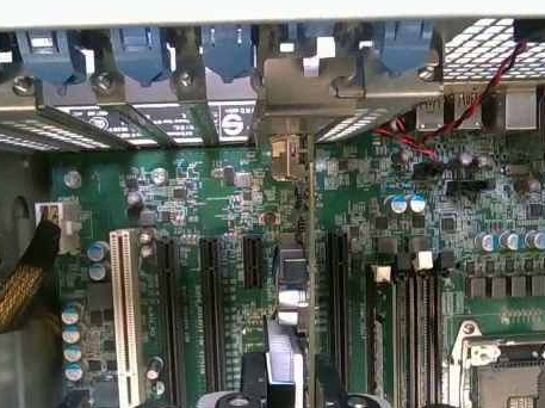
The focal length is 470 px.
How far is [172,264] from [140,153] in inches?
2.19

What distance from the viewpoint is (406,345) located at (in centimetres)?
23.4

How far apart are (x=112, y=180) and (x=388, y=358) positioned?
0.16 m

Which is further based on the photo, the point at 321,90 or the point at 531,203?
the point at 531,203

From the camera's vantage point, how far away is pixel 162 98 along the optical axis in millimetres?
121

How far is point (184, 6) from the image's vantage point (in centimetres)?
7.6

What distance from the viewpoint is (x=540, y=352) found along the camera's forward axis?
241 millimetres

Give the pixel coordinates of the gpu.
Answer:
(298, 291)

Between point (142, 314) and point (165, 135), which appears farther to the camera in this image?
point (142, 314)

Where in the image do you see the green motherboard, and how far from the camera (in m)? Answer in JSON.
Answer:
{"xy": [217, 208], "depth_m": 0.228}

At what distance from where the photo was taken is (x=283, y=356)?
138 millimetres

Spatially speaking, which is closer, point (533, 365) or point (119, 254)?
point (119, 254)

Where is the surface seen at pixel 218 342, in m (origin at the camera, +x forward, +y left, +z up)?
(0.226, 0.026, -0.068)

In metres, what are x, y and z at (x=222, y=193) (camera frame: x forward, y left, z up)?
(0.228, 0.024, 0.005)

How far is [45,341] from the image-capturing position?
8.49 inches

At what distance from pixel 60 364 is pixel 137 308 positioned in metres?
0.05

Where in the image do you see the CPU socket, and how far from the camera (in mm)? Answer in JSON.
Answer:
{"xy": [520, 391], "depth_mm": 239}

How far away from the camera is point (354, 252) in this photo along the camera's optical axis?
0.23m

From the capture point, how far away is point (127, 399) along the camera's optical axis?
214 mm

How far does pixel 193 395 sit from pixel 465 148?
0.594 ft
